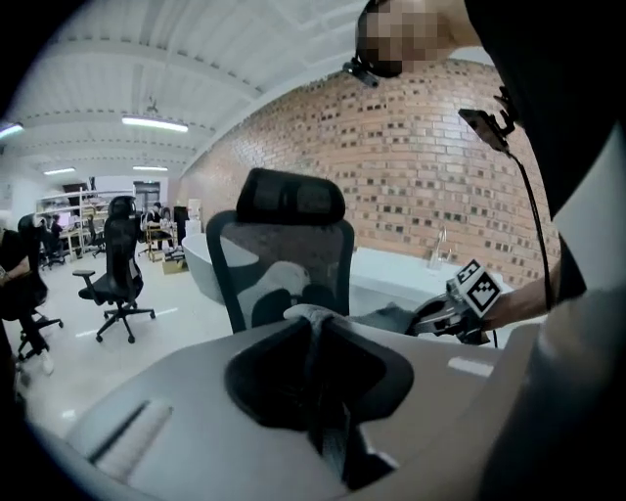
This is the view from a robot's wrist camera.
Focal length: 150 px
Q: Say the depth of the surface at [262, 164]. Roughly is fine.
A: Around 156 centimeters
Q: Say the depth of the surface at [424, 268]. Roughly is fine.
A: Around 74 centimeters
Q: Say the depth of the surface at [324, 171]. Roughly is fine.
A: Around 115 centimeters
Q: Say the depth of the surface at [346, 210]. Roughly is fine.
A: Around 109 centimeters
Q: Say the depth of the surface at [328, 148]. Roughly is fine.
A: Around 109 centimeters
